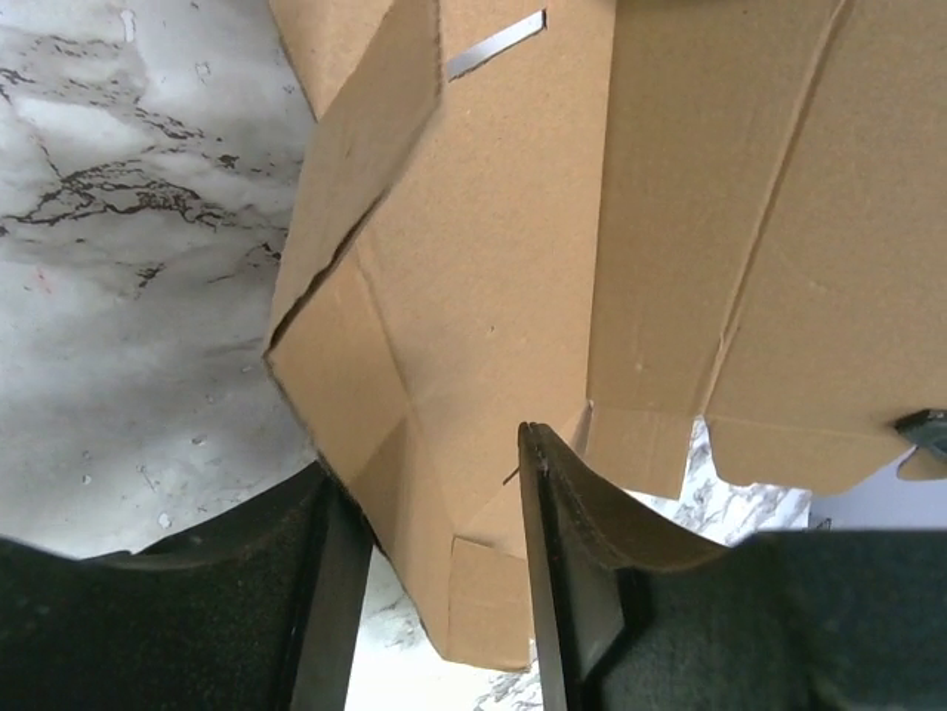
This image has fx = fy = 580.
- the cardboard at (742, 151) side relative to gripper (left/right): right
- forward gripper travel left to the cardboard at (742, 151) (millimeters): 68
